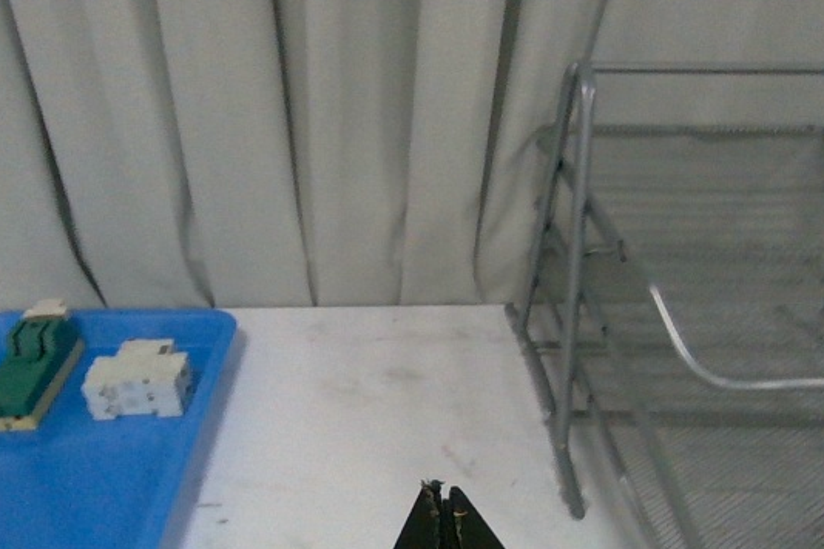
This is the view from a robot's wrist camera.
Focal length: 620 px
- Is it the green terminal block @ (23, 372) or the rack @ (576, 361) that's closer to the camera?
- the rack
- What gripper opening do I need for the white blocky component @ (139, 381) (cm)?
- 8.3 cm
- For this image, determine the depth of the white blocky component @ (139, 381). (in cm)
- 49.3 cm
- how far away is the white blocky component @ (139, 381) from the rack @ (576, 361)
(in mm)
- 337 mm
